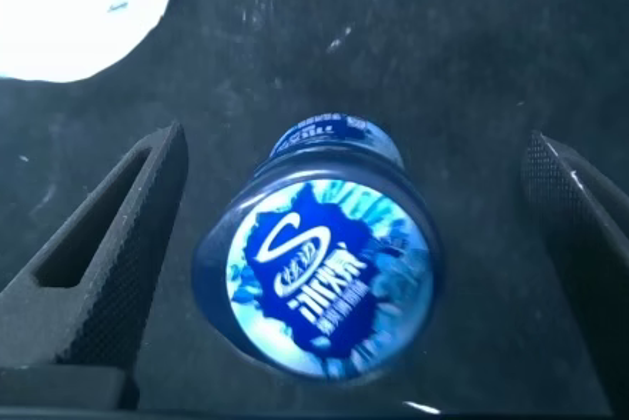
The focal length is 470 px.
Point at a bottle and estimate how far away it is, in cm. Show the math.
Position in the image: (314, 262)
Edges: (244, 189), (422, 326)
Size in the image = sqrt((422 - 244)**2 + (326 - 189)**2) = 225 px
Actual size ~ 4.4 cm
Depth = focal length * actual size / size in the image = 470 * 4.4 / 225 = 9.2 cm
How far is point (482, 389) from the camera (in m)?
0.183
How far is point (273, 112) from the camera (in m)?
0.163
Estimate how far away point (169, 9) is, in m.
0.157
